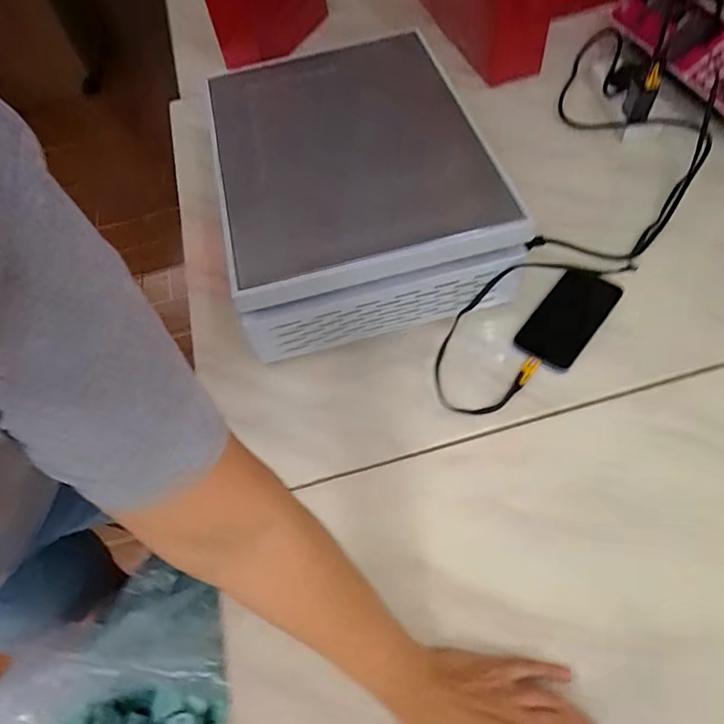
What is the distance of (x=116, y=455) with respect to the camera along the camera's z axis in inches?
9.10

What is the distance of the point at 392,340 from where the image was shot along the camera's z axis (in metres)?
0.608

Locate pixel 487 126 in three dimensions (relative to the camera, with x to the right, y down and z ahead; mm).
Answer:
(236, -442, 971)

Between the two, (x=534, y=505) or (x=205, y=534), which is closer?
(x=205, y=534)

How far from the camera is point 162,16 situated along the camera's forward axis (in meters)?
1.031

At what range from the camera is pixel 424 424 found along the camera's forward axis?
0.564 meters

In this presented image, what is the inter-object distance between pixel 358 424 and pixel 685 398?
353mm

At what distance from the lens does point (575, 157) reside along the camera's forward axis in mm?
774

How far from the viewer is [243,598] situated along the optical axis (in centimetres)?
31.7

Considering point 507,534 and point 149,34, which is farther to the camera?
point 149,34

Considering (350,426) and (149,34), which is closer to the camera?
(350,426)

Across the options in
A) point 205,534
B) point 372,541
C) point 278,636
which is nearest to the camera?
point 205,534

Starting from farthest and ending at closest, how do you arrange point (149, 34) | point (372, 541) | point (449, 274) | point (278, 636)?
point (149, 34)
point (449, 274)
point (372, 541)
point (278, 636)

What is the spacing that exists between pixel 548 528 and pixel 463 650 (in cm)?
13.8

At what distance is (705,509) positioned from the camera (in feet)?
1.608

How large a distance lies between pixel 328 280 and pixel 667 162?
50.5 centimetres

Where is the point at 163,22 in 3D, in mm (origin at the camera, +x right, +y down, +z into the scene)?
(-396, -677, 1033)

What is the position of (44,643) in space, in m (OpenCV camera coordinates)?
(-0.350, 0.311, 0.572)

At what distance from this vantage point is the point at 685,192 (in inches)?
26.47

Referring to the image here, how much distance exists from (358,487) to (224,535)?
26.3 cm

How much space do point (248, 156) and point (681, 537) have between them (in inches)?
26.36

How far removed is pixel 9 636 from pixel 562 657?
0.634 metres

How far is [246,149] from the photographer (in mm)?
703
